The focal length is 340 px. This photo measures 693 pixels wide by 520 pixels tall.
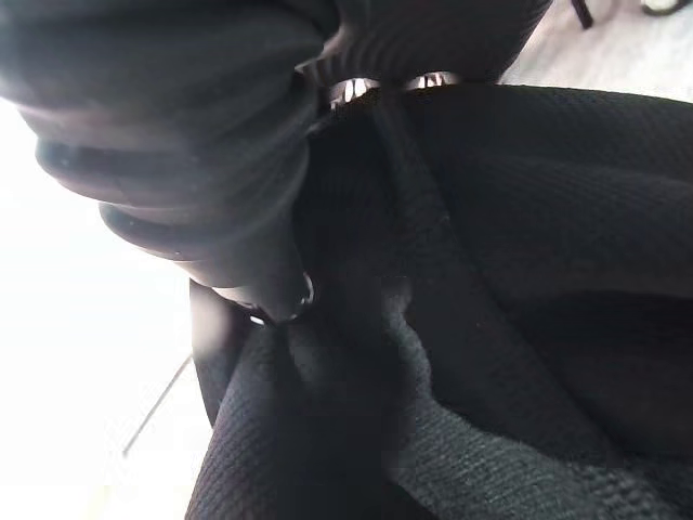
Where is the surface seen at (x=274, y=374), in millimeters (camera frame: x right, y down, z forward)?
(-12, 20, 71)

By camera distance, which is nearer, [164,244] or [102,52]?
[102,52]

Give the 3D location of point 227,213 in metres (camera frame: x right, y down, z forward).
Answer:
(-0.016, -0.009, 0.052)

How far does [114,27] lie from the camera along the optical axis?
0.032 metres

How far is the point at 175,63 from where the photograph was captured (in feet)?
0.114

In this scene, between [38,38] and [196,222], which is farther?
[196,222]

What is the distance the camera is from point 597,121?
0.214 feet

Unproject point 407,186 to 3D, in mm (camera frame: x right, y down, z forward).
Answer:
(16, -18, 71)

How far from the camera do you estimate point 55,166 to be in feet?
0.143

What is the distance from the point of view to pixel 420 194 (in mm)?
70

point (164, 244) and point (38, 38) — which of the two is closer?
point (38, 38)

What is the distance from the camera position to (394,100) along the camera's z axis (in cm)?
7.8

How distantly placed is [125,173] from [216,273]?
0.022 metres

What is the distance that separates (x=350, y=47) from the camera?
0.062m

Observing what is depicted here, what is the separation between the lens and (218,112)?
0.133ft

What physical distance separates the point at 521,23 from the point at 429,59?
16 millimetres

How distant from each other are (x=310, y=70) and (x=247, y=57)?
0.031m

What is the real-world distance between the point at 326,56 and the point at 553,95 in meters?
0.046

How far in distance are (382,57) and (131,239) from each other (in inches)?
2.27

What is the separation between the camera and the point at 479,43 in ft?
0.205
